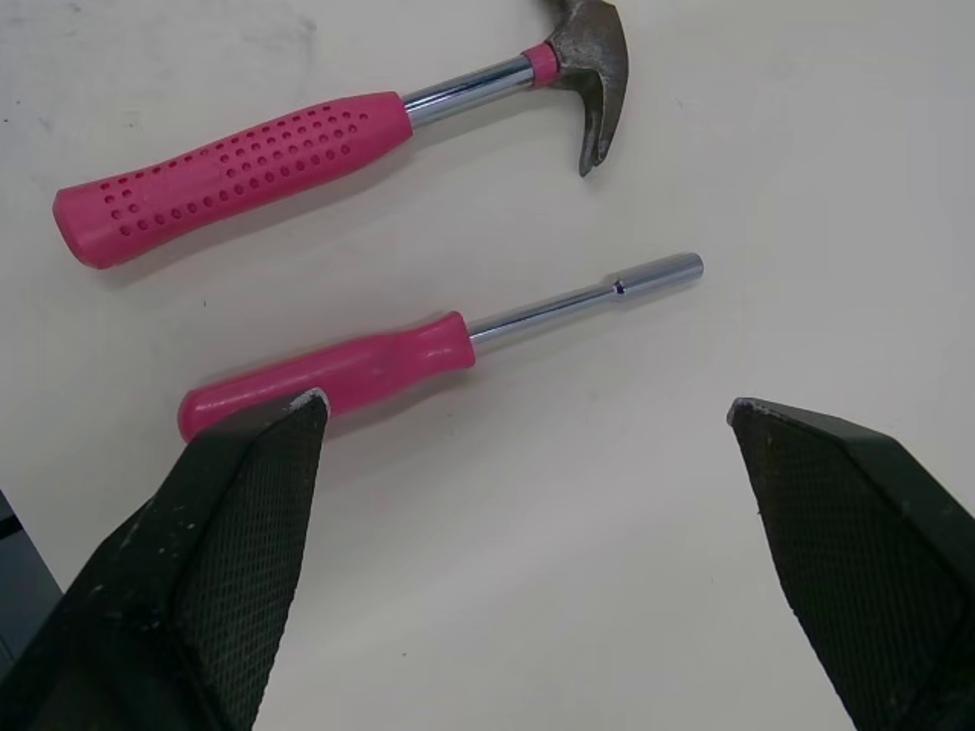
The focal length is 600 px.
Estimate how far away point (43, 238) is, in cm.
16.9
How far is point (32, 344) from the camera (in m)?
0.169
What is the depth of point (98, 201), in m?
0.158
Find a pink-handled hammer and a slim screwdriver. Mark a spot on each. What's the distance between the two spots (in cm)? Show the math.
Pink-handled hammer: at (119, 217), depth: about 15.9 cm
Slim screwdriver: at (363, 372), depth: about 17.0 cm
Difference across the image: about 7.7 cm
Depth difference = 17.0 - 15.9 = 1.1 cm
Distance = sqrt(difference across the image^2 + depth difference^2) = sqrt(7.7^2 + 1.1^2) = 7.8 cm
